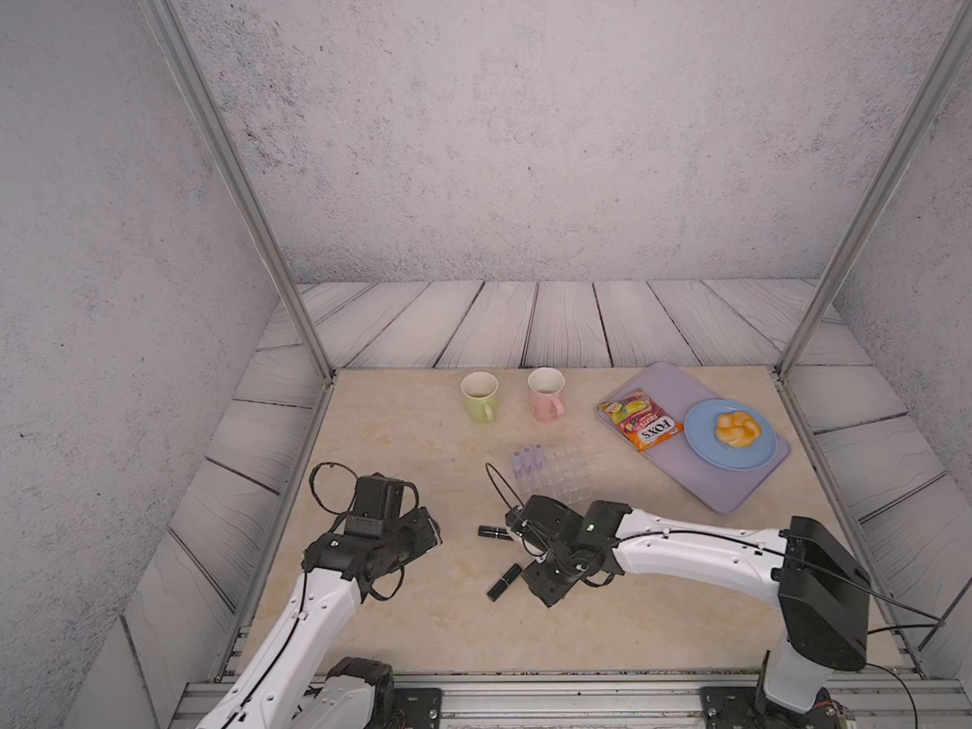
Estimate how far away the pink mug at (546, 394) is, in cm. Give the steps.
Real size ≈ 12.8 cm
Endpoints: (546, 366), (546, 423)
Size in pixels = 423 − 366 = 57 px
Focal length ≈ 480 px
Depth = focal length × real size / size in pixels = 480 × 12.8 / 57 = 107.8 cm
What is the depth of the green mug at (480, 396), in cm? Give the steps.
Real size ≈ 12.5 cm
Endpoints: (480, 369), (480, 423)
Size in pixels = 423 − 369 = 54 px
Depth = focal length × real size / size in pixels = 480 × 12.5 / 54 = 111.1 cm
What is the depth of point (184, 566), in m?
0.763
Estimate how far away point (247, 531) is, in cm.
93.4
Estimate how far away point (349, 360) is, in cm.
126.0
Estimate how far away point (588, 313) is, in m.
1.144
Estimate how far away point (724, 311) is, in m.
1.144
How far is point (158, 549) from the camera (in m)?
0.709
